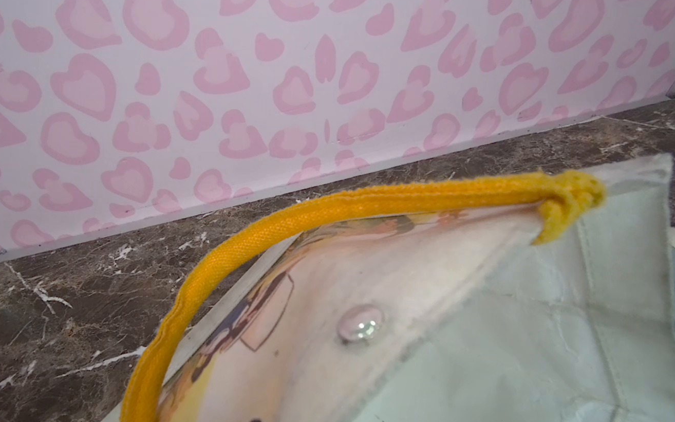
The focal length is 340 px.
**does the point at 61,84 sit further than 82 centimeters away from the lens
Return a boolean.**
false

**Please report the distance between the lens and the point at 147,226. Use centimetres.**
48.2

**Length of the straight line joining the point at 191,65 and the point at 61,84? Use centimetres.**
15.7

